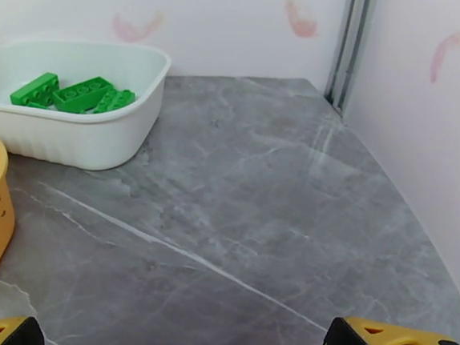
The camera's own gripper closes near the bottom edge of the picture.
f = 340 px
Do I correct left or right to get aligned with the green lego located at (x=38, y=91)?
left

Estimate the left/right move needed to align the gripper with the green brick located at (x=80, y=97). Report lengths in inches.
4.3 inches to the left

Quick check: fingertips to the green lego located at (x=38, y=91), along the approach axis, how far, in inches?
approx. 11.4 inches

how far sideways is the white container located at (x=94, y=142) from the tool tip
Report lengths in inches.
2.8 inches to the left

